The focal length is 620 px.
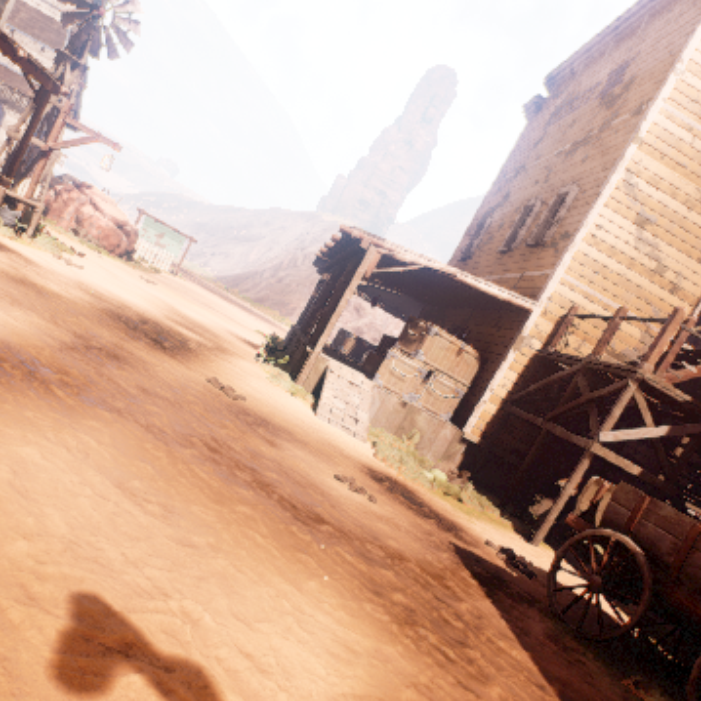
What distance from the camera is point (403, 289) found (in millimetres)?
21098

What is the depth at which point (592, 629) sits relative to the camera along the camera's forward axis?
7.17 meters

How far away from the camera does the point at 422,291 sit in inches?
751

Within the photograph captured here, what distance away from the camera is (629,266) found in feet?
47.4

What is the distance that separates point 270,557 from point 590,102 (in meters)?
17.8

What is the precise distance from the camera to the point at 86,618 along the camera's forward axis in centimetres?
251

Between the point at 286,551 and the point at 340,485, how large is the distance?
9.67 feet

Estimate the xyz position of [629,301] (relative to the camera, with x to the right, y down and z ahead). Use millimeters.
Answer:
(6089, -998, 14504)

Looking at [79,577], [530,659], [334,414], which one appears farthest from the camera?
[334,414]

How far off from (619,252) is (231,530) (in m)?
12.5

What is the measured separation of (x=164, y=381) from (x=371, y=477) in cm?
326

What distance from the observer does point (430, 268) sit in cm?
1376

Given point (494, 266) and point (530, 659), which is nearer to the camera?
point (530, 659)

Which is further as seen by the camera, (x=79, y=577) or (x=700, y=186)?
(x=700, y=186)

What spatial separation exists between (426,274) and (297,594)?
11794 mm

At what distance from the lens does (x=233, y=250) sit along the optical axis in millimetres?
73726

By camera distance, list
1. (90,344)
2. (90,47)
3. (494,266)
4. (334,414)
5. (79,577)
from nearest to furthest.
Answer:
(79,577)
(90,344)
(334,414)
(494,266)
(90,47)

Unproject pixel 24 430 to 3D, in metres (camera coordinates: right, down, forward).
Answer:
(-2.20, 0.55, 4.01)

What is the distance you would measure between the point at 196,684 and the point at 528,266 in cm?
1480

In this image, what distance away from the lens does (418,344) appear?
46.9 ft

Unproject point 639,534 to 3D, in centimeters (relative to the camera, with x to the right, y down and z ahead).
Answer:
(299, 195, 666)

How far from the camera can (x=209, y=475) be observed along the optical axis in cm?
515

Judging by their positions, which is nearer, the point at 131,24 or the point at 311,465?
the point at 311,465
